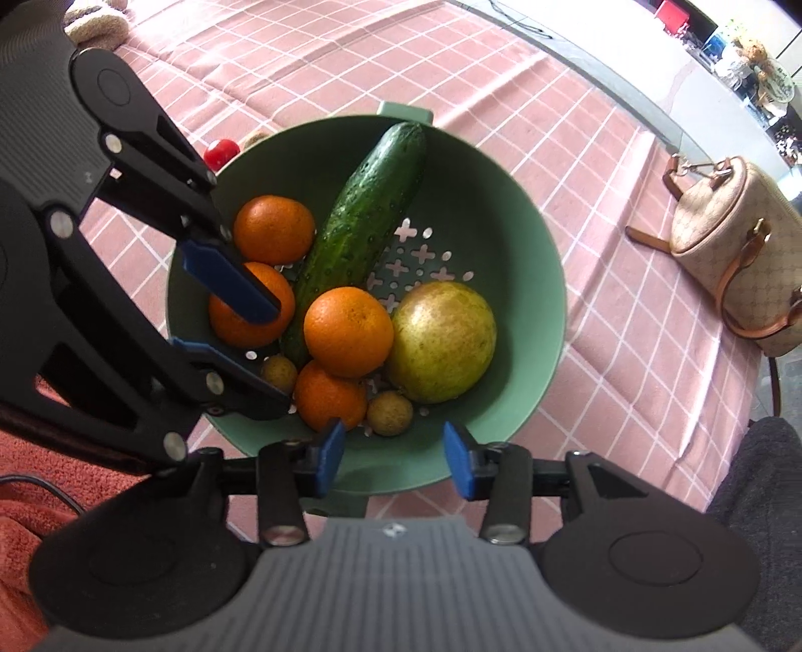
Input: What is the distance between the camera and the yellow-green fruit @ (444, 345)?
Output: Around 17.7 cm.
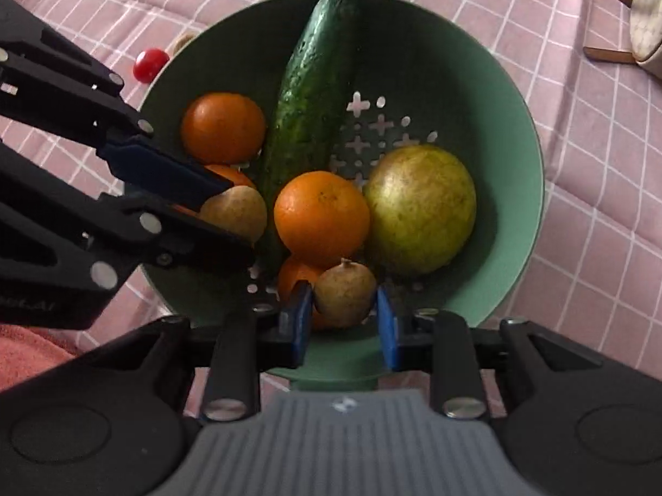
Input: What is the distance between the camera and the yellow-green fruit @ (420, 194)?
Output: Around 18.2 cm.
